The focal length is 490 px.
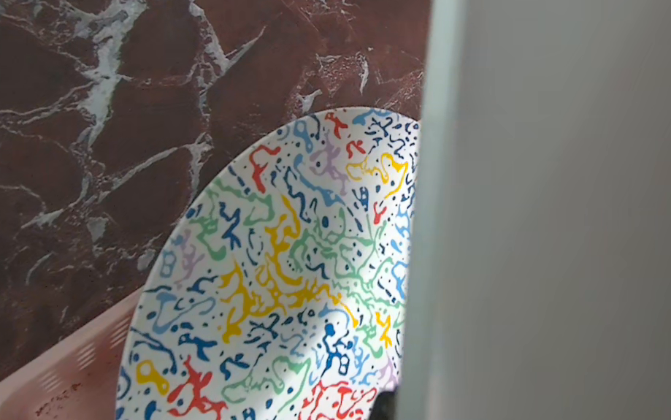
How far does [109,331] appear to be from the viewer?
241 mm

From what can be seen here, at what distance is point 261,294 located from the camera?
0.272 metres

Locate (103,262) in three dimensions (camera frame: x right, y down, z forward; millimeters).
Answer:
(-129, 25, 317)

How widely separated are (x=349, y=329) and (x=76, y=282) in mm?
153

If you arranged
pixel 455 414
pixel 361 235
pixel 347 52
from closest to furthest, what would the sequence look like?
pixel 455 414
pixel 361 235
pixel 347 52

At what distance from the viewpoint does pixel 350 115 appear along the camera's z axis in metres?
0.283

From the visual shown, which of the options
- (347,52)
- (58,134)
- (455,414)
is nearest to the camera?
(455,414)

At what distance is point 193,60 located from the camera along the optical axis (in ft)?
1.209

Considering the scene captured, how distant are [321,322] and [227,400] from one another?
58 mm

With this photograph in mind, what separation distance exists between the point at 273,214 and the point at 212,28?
183mm

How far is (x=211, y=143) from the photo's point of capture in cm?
35.9

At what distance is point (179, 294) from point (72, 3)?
21.9 cm

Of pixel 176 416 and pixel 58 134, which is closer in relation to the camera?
pixel 176 416

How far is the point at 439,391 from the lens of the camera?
0.246 ft

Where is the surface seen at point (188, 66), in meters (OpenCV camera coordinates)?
(-0.104, -0.098, 0.366)

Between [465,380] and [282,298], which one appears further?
[282,298]

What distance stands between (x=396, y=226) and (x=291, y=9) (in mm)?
209

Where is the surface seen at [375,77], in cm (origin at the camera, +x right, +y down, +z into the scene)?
(3.7, -11.1, 43.0)

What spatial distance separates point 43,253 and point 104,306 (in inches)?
1.66

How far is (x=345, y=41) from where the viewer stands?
1.404 ft

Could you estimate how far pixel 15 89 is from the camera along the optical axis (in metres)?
0.322

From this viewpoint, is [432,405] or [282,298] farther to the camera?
[282,298]

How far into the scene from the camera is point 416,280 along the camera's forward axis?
8.3 centimetres
